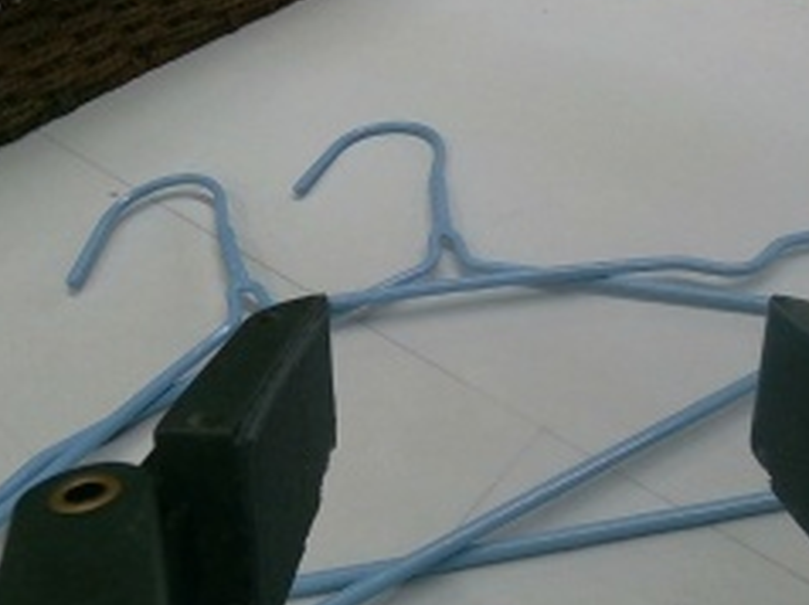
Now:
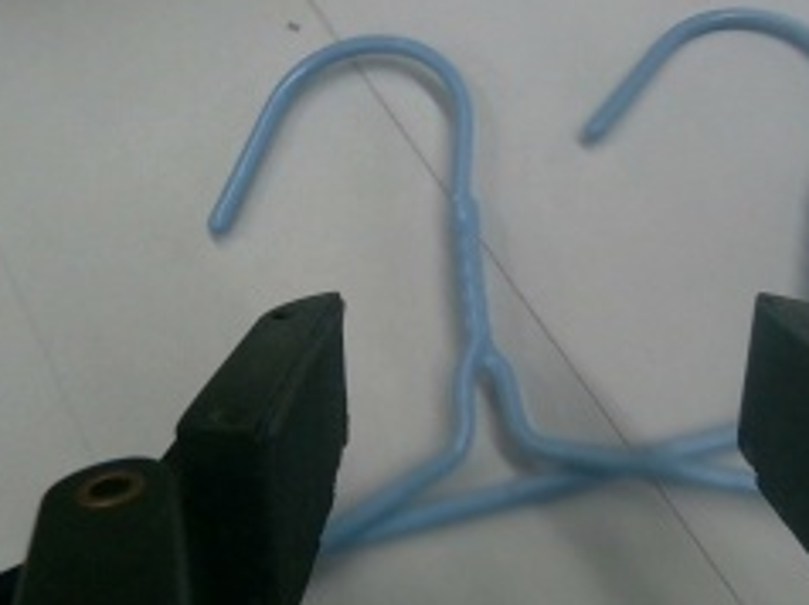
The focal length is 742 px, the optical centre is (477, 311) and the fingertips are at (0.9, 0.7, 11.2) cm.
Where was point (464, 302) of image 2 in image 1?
[232, 269]
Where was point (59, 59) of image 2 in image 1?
out of view
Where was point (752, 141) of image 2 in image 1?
[394, 174]
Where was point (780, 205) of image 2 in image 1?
[414, 195]
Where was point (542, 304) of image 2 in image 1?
[280, 265]
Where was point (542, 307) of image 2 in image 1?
[280, 266]
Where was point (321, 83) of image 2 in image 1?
[135, 210]
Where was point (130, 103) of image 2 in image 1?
[8, 249]
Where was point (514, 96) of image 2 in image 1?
[253, 188]
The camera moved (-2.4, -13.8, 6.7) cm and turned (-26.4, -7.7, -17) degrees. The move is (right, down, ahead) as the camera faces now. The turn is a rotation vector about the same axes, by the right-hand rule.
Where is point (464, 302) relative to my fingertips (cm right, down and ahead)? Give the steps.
Match in image 1: (232, 269)
Lens distortion: small
Corrected for the turn = (232, 269) rotated by (26.4, 7.7, 17) degrees = (389, -167)
Disparity in y = -167 - 302 = -469 px
Pixels from centre = -167 - 311 = -478 px
Depth = (focal length * move down - pixels from centre * move ahead) / disparity = (742 * (-13.8) - (-478) * 6.7) / (-469) = (-10239.6 - (-3202.6)) / (-469) = -7037 / (-469) = 15.0 cm
Right of the camera = (x - centre x) * depth / focal length = (464 - 477) * 15.0 / 742 = -0.3 cm
Down from the camera = (y - centre y) * depth / focal length = (302 - 311) * 15.0 / 742 = -0.2 cm
Offset = (right, down, depth) - fingertips = (-0.3, -0.2, 15.0) - (0.9, 0.7, 11.2) = (-1.2, -0.9, 3.8) cm
Between the fingers? no
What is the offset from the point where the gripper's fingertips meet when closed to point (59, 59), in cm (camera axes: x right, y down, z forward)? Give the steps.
Match in image 1: out of view, so can't triangulate
Estimated depth: about 18.1 cm
Right of the camera = (x - centre x) * depth / focal length = (59 - 477) * 18.1 / 742 = -10.2 cm
Down from the camera = (y - centre y) * depth / focal length = (59 - 311) * 18.1 / 742 = -6.1 cm
Offset = (right, down, depth) - fingertips = (-10.2, -6.1, 18.1) - (0.9, 0.7, 11.2) = (-11.1, -6.8, 6.9) cm
Between the fingers? no
